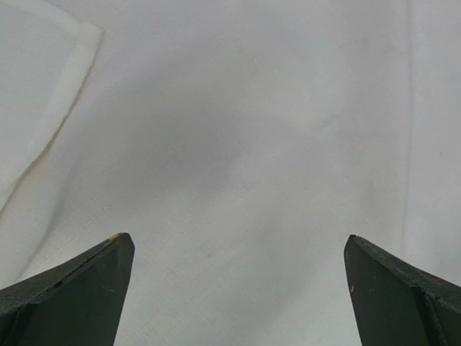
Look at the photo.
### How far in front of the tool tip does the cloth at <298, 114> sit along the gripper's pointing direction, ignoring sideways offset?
0.111 metres

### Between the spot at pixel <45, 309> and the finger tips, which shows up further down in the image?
the spot at pixel <45, 309>

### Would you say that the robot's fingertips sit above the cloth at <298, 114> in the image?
no

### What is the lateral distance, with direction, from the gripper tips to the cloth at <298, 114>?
right: 0.036 metres

